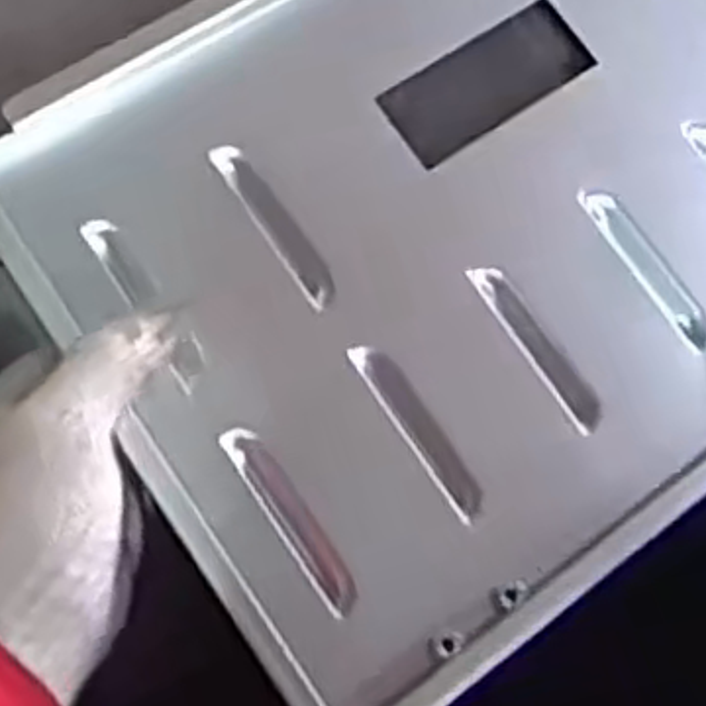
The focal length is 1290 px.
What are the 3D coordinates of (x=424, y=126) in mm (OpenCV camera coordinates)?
(30, -95, 532)

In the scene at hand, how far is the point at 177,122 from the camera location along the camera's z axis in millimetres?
522

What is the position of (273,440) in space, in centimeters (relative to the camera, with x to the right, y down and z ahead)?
(-3.0, 3.2, 50.2)

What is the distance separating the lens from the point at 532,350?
53.1cm

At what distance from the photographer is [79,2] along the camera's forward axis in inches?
22.19

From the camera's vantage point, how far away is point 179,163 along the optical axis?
0.521 metres

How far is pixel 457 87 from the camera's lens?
1.775ft

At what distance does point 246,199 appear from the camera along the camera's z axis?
524 mm

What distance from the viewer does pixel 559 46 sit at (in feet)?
1.849

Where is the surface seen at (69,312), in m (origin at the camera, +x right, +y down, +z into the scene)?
(-0.107, -0.016, 0.494)

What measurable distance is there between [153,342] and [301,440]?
0.235ft

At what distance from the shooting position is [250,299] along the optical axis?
50.9 centimetres

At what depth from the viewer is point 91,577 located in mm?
454
